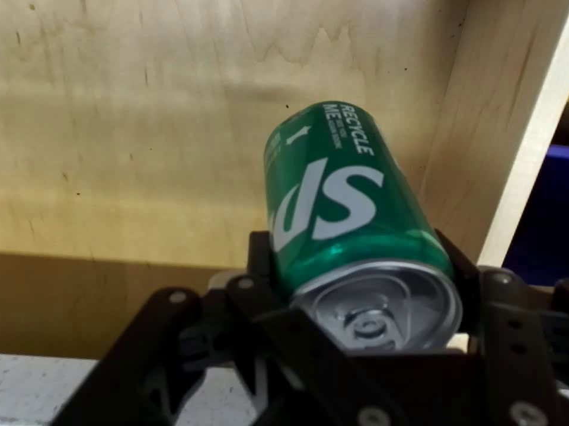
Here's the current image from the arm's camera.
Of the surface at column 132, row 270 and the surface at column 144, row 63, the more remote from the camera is the surface at column 132, row 270.
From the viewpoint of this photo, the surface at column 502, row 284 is 4.7 inches away.
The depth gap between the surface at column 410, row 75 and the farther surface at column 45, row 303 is 2.8 inches.
